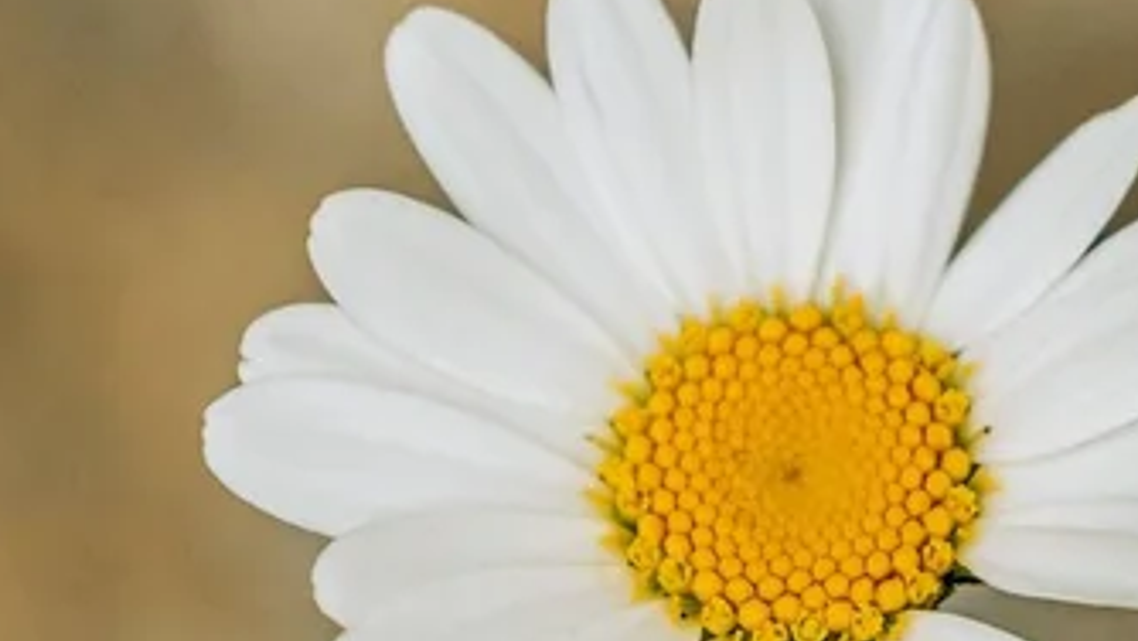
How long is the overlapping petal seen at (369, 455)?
about 1.4 cm
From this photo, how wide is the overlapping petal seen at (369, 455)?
about 0.5 cm
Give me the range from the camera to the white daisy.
about 13.4 cm
